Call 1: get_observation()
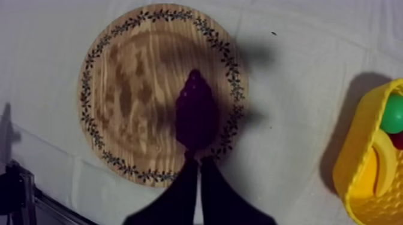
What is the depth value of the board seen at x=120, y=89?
0.384 m.
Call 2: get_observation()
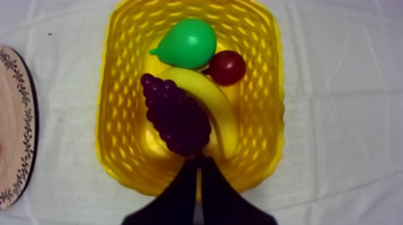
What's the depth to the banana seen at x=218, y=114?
0.288 m.
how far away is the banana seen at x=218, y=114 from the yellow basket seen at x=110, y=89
0.132 m.
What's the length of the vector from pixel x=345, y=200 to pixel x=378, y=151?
0.111 m.
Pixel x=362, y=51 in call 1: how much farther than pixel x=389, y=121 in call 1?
0.044 m.
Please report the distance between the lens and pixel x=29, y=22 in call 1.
0.406 m.
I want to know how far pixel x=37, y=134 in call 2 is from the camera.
0.290 m.
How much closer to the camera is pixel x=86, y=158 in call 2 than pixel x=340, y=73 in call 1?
0.045 m.
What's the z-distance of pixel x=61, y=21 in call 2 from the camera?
0.314 m.
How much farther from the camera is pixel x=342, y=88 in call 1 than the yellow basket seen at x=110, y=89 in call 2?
0.121 m.
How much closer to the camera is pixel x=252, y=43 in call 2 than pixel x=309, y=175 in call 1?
0.067 m.
